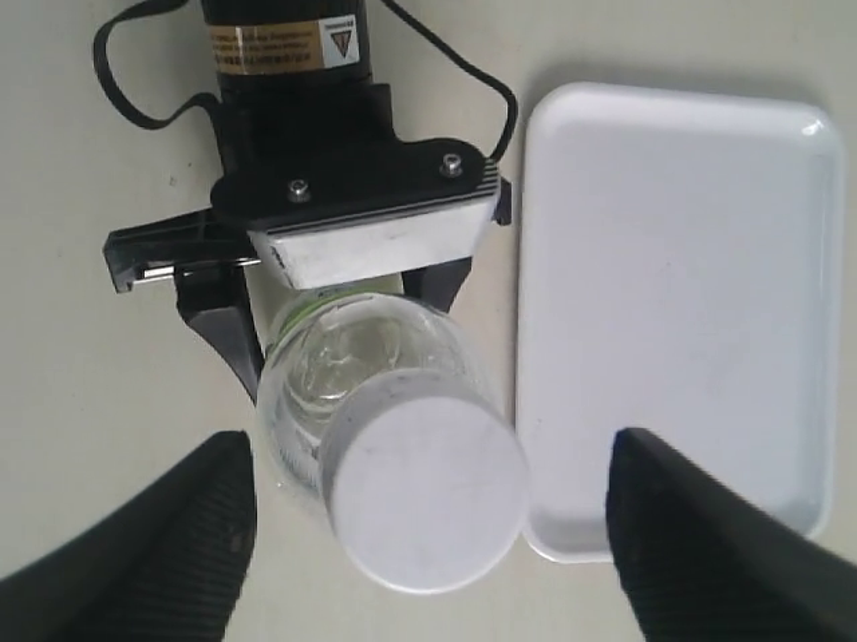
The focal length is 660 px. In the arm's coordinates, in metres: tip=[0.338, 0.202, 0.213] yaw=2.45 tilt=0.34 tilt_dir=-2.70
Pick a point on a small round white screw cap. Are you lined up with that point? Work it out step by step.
Small round white screw cap: at (426, 499)
Going straight down, the gripper lands at: (434, 479)
Error right in the image ≈ -0.002 m
Error up in the image ≈ -0.003 m
Image right, in the arm's axes = (cos(yaw), sin(yaw)) = (cos(2.45), sin(2.45)) = (-0.770, 0.638)
Image up, in the arm's axes = (-sin(yaw), cos(yaw)) = (-0.638, -0.770)
Move = error right · image right + error up · image up = -0.002 · (-0.770, 0.638) + (-0.003) · (-0.638, -0.770) = (0.003, 0.001) m
Target = tip + move = (0.338, 0.202) + (0.003, 0.001) = (0.341, 0.203) m
Distance to move = √(0.003² + 0.001²) = 0.003 m
Lined up (within 0.02 m)? 0.003 < 0.02, so yes
